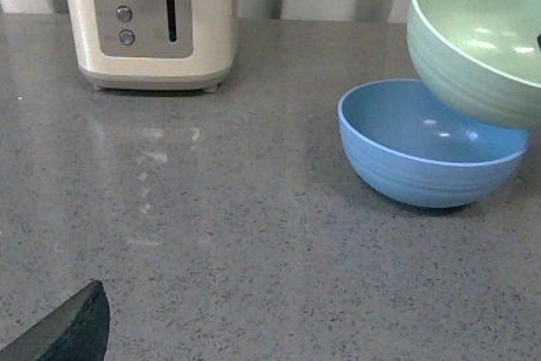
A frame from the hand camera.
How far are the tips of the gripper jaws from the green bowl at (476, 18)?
37.4 cm
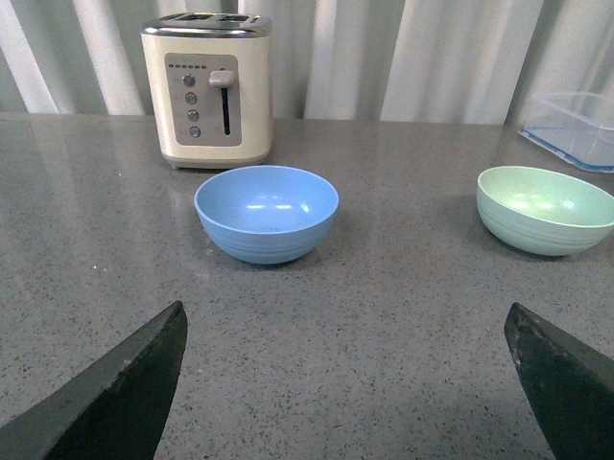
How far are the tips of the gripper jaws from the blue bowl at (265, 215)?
32.5 cm
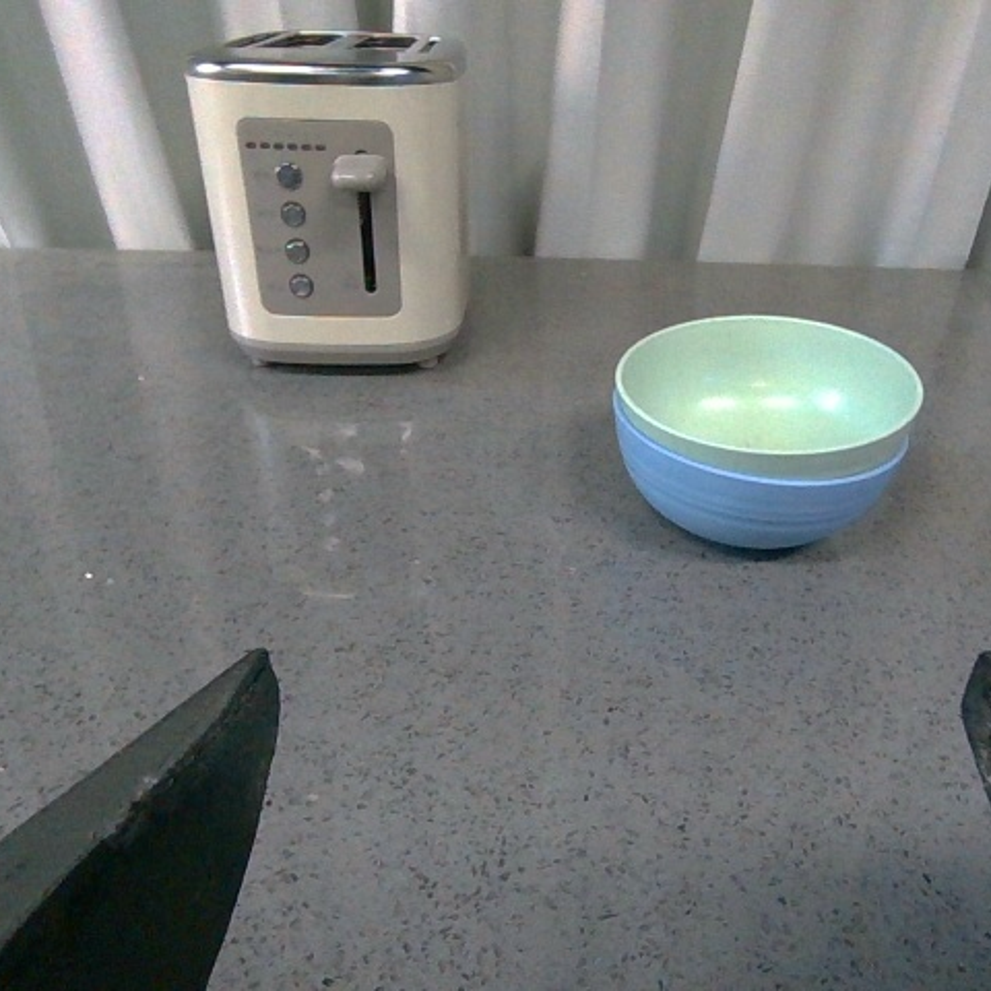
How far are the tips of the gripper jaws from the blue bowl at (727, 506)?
26.1 cm
